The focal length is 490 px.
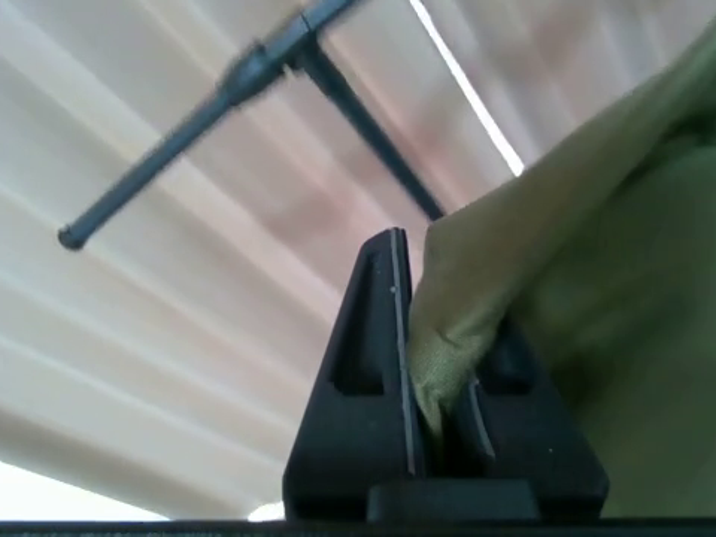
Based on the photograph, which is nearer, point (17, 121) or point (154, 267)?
point (17, 121)

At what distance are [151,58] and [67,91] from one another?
0.415ft

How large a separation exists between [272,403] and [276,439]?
6.08 inches

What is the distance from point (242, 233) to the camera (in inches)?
31.61

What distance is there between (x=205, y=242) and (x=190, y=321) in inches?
7.70

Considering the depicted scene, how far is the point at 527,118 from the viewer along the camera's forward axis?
2.304 ft

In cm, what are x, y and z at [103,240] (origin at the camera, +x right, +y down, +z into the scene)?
(-41.2, -4.5, 79.7)

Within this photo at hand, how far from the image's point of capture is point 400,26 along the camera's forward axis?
61.4 cm

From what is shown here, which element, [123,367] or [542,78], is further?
[123,367]

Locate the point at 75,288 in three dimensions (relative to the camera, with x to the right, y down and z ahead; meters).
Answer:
(-0.494, 0.035, 0.858)

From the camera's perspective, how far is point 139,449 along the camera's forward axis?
1031 mm

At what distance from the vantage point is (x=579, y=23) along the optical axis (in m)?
0.621

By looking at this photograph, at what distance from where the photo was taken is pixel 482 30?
620 millimetres

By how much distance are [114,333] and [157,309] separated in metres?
0.106

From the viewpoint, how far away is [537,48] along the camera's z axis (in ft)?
2.089

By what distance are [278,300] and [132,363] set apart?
0.329 metres

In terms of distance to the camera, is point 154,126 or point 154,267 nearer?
point 154,126

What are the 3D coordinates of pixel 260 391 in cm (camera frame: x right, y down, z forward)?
(-21.5, 27.3, 108.0)

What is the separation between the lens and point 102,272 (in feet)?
2.765

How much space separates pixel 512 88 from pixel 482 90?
0.142ft

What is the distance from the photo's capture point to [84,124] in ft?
2.220
